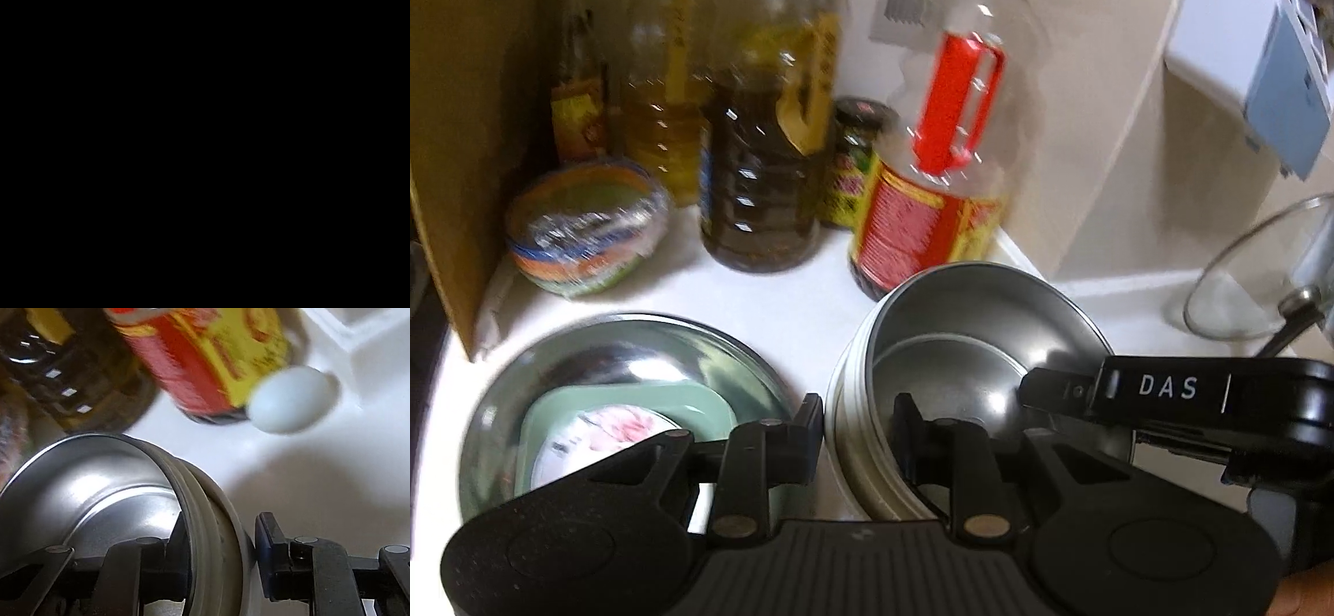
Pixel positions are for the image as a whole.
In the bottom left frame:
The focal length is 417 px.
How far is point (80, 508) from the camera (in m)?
0.171
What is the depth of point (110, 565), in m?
0.084
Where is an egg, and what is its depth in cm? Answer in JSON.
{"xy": [292, 400], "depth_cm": 28.8}
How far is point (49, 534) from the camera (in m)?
0.166
